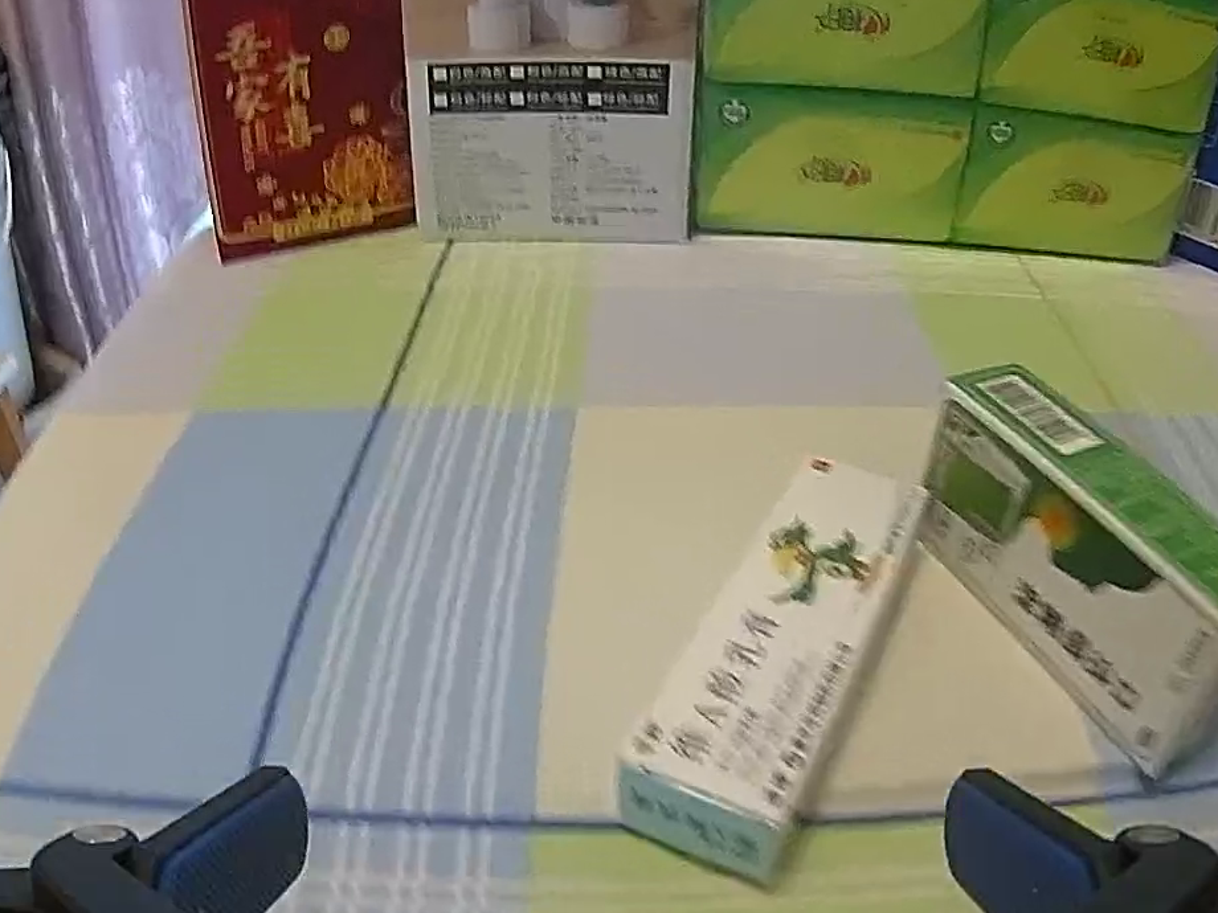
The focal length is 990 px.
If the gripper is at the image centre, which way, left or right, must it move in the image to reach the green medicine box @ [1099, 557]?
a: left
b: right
b
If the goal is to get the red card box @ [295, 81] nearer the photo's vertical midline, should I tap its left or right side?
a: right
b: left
b
